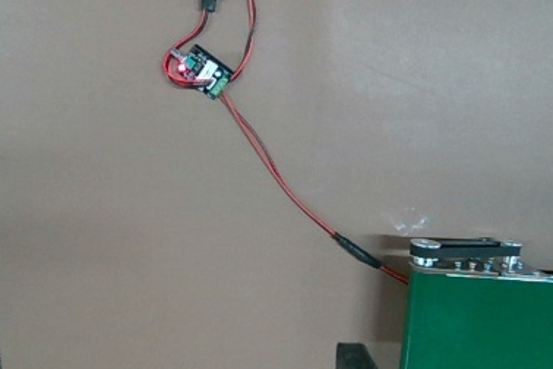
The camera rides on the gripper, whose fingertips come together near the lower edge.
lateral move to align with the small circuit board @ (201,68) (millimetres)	right: 3
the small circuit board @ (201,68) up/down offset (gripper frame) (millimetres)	up: 102
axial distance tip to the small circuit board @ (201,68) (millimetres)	415
